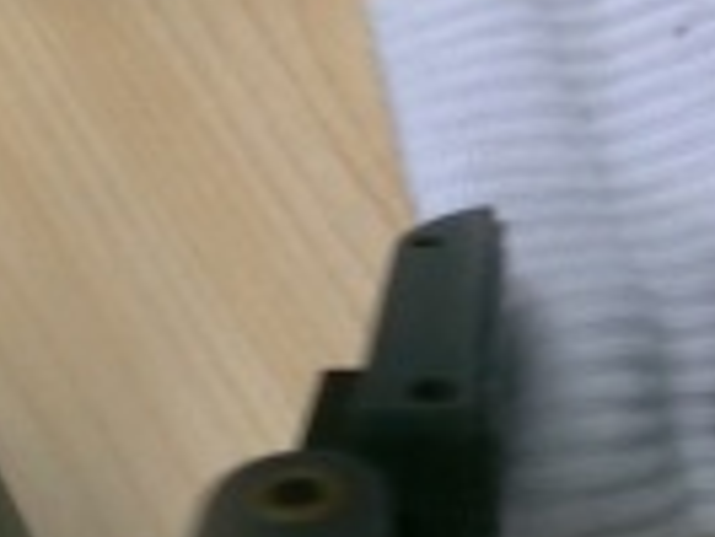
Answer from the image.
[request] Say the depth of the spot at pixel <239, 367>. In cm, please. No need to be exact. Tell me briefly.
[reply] About 14 cm from the camera.
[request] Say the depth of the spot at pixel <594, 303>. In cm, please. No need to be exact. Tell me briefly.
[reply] About 10 cm from the camera.
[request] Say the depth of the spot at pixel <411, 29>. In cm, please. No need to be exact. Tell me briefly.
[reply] About 14 cm from the camera.
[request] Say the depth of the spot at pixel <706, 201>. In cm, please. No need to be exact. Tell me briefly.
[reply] About 10 cm from the camera.
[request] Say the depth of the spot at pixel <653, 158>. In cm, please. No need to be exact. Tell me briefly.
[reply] About 11 cm from the camera.
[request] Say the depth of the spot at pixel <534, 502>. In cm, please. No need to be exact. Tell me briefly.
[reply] About 9 cm from the camera.
